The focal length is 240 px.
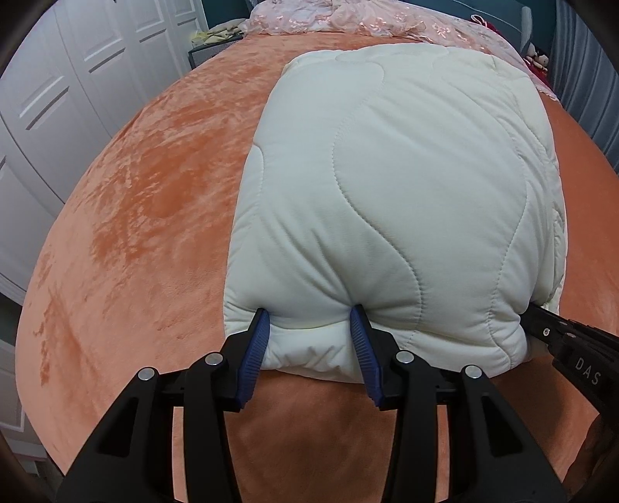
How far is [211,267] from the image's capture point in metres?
0.177

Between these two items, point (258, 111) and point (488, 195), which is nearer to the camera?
point (488, 195)

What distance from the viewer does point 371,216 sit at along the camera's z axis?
0.319ft

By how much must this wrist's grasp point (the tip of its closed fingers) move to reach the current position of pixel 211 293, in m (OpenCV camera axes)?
(-0.073, -0.003, 0.036)

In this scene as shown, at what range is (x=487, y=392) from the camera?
0.167ft

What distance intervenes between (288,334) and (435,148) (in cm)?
11.6

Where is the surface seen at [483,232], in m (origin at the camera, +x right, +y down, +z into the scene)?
(0.078, -0.009, 0.086)

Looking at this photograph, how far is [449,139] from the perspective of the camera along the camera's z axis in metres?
0.091

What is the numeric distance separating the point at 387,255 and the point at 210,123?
13.01 inches

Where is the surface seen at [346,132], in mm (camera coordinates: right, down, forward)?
(19, -60, 109)

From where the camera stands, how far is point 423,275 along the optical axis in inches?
3.65

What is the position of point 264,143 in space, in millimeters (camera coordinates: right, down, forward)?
(-26, -65, 130)

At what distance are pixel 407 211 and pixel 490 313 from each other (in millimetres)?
65

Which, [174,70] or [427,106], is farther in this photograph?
[174,70]

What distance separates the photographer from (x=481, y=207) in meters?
0.085

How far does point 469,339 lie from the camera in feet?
0.301

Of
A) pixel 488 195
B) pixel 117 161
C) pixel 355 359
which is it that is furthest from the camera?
pixel 117 161

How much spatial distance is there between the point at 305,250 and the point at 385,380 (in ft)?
0.207

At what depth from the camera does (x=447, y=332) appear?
0.095 meters

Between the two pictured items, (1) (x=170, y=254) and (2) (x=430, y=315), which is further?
(1) (x=170, y=254)

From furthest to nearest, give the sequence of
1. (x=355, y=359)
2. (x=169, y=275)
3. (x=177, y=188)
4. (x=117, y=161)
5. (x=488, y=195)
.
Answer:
(x=117, y=161) → (x=177, y=188) → (x=169, y=275) → (x=355, y=359) → (x=488, y=195)

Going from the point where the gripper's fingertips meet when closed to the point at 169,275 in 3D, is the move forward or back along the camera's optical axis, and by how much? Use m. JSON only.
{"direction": "forward", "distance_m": 0.045}

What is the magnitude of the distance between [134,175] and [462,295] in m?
0.375

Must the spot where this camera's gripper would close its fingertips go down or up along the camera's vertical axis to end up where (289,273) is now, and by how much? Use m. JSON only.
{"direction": "up", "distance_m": 0.025}

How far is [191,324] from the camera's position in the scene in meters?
0.154

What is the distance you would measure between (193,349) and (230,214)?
4.65 inches

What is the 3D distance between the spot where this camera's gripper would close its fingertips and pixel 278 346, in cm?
2.6
